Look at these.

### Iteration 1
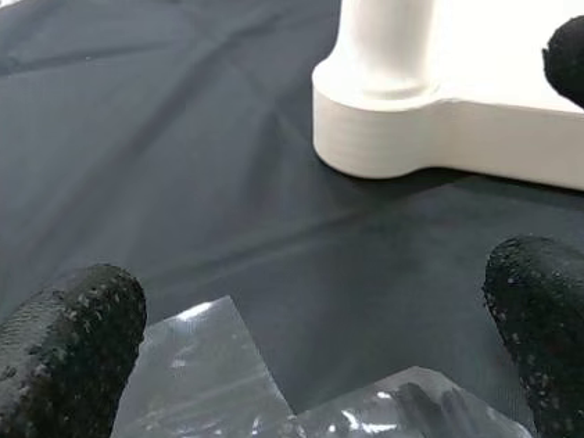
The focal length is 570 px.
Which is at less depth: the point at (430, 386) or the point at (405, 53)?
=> point at (430, 386)
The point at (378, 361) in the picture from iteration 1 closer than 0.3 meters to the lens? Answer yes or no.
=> yes

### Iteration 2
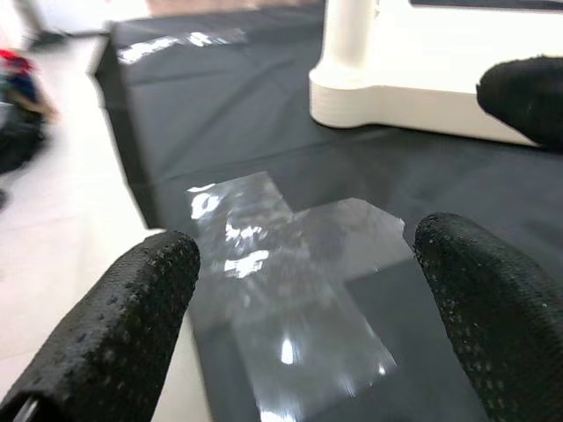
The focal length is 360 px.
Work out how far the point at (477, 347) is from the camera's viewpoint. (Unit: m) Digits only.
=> 0.074
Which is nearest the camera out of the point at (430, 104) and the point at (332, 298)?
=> point at (332, 298)
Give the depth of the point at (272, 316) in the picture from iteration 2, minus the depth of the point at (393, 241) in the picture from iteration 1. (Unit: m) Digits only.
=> -0.042

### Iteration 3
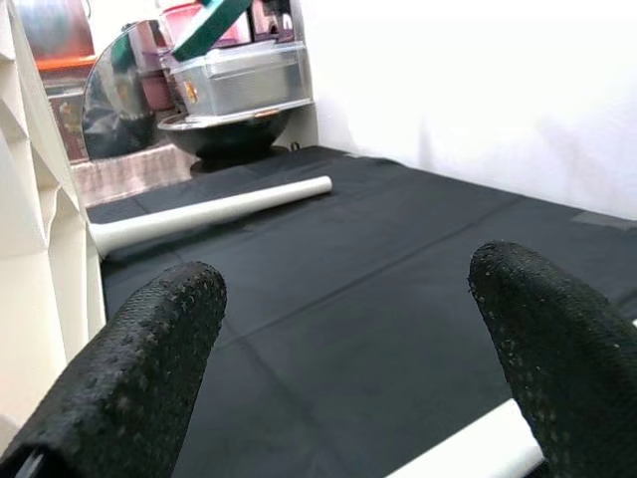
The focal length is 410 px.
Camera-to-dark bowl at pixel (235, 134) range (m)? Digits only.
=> 1.016
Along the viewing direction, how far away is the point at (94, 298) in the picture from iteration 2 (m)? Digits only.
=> 0.065
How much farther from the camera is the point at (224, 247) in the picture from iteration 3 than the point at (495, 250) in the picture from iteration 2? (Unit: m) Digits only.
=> 0.483
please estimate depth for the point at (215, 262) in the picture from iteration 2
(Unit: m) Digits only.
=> 0.186
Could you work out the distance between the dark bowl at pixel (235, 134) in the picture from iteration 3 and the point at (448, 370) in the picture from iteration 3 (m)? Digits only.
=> 0.853
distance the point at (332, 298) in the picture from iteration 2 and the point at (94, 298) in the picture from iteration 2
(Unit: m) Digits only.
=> 0.121
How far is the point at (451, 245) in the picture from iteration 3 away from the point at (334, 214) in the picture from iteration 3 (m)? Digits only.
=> 0.190
